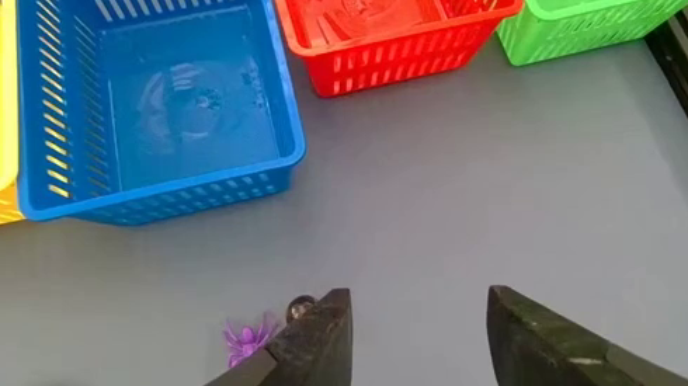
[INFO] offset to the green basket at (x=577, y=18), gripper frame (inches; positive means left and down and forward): -3.5, -3.1, +6.0
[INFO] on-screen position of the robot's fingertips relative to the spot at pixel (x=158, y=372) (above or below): above
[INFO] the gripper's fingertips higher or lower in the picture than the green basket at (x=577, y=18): lower
